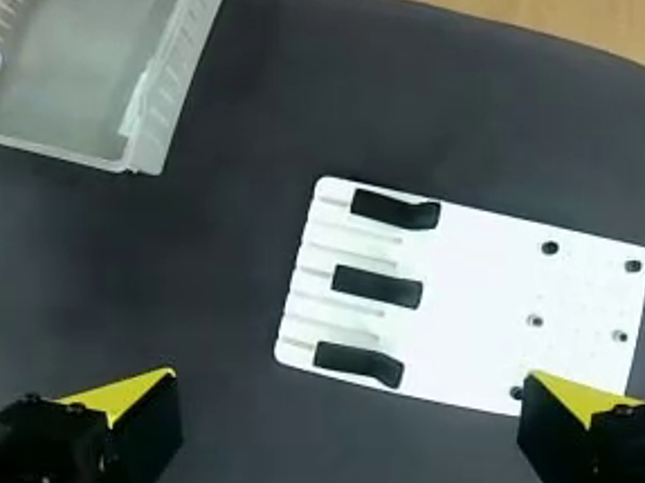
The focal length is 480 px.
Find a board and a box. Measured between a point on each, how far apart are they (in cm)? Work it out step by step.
Board: at (540, 308), depth ~ 36.3 cm
Box: at (91, 52), depth ~ 45.4 cm
Offset in the image plane ~ 52.3 cm
Depth offset = 45.4 - 36.3 = 9.1 cm
Total distance = sqrt(offset in the image plane**2 + depth offset**2) = sqrt(52.3**2 + 9.1**2) = 53.1 cm
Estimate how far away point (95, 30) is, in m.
0.459
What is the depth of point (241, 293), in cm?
39.0
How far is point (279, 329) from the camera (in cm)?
38.1
